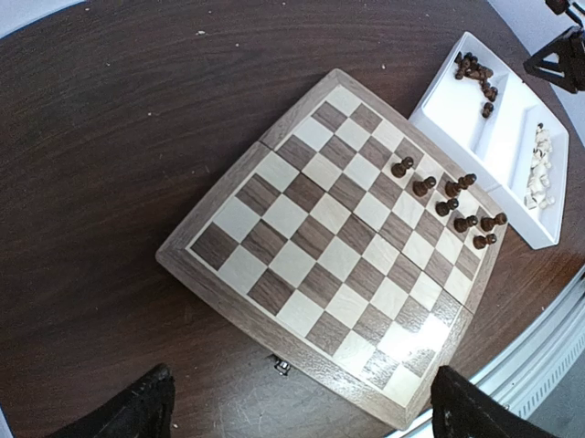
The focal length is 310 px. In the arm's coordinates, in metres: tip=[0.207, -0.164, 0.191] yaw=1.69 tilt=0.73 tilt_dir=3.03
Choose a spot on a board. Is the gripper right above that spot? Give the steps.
Board: pixel (315, 260)
Spot straight below the gripper: (265, 344)
Gap right in the picture: about 0.042 m
Gap up in the picture: about 0.073 m
Picture right, in the arm's axes = (cos(yaw), sin(yaw)) = (cos(1.69), sin(1.69)) = (-0.119, 0.993)
Picture up, in the arm's axes = (-sin(yaw), cos(yaw)) = (-0.993, -0.119)
Move = gap right * picture right + gap up * picture up = 0.042 * (-0.119, 0.993) + 0.073 * (-0.993, -0.119) = (-0.077, 0.033) m
Goal = tip + move = (0.207, -0.164) + (-0.077, 0.033) = (0.130, -0.131) m
Length of the move = sqrt((-0.077)^2 + 0.033^2) = 0.084 m
Lined up (within 0.02 m)? 0.084 >= 0.02, so no
